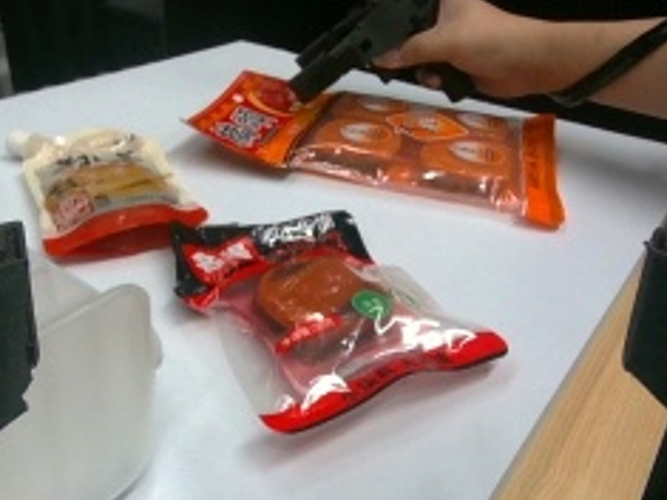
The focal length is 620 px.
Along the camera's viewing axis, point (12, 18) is 84 inches out.
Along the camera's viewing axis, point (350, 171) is 17 inches out.
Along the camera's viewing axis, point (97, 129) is 17 inches out.
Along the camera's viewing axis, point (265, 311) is 11 inches out.
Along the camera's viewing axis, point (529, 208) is 16 inches out.
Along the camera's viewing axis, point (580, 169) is 19 inches out.
